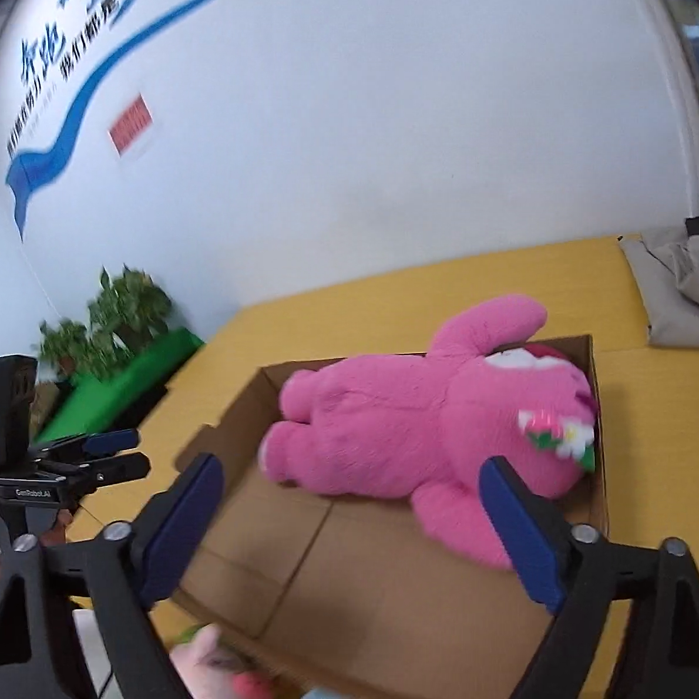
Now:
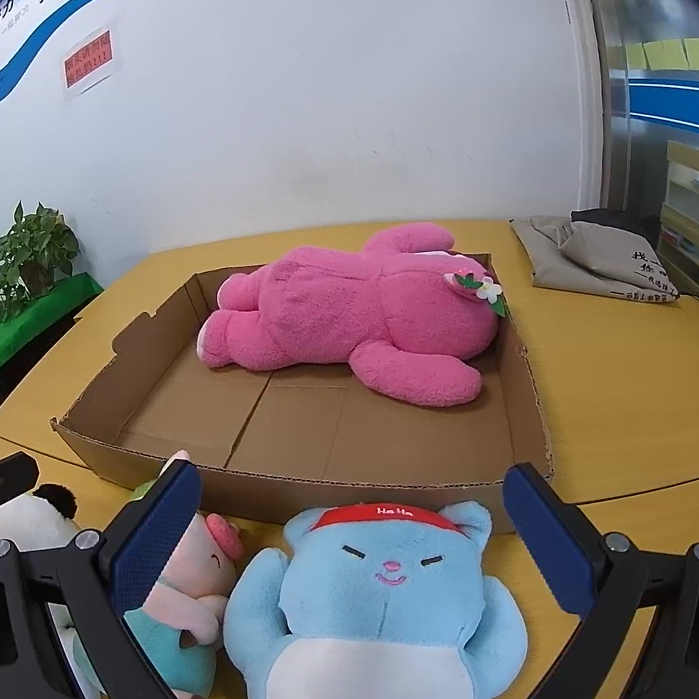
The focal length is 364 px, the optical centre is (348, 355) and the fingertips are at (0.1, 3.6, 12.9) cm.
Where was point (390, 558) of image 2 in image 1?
out of view
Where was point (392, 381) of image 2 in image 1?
[453, 536]
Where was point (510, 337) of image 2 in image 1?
[602, 477]
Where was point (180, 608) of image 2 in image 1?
out of view
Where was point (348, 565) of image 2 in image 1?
out of view
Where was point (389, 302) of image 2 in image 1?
[450, 445]
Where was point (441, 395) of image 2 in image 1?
[504, 560]
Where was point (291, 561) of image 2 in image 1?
out of view
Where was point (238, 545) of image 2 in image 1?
[271, 695]
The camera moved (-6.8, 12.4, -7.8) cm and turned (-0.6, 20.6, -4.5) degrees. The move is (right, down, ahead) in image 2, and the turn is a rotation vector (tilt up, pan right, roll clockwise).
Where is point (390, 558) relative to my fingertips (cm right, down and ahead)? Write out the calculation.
Match in image 1: out of view, so can't triangulate
Depth by eye ≈ 15.8 cm
Right of the camera ≈ 2.0 cm
Down from the camera ≈ 10.0 cm
From the fingertips = (right, down, depth) − fingertips = (2.0, 10.0, 15.8) − (0.1, 3.6, 12.9) = (1.9, 6.4, 2.9) cm
Is that point where the fingertips would close? no
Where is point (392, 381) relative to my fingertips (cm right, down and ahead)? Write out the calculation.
Match in image 1: (453, 536)
Lens distortion: too large to triangulate
Depth by eye ≈ 35.7 cm
Right of the camera = (x − centre x) × depth / focal length = (392 − 348) × 35.7 / 364 = 4.3 cm
Down from the camera = (y − centre y) × depth / focal length = (381 − 355) × 35.7 / 364 = 2.6 cm
From the fingertips = (right, down, depth) − fingertips = (4.3, 2.6, 35.7) − (0.1, 3.6, 12.9) = (4.2, -1.0, 22.8) cm
Is that point where the fingertips would close? no
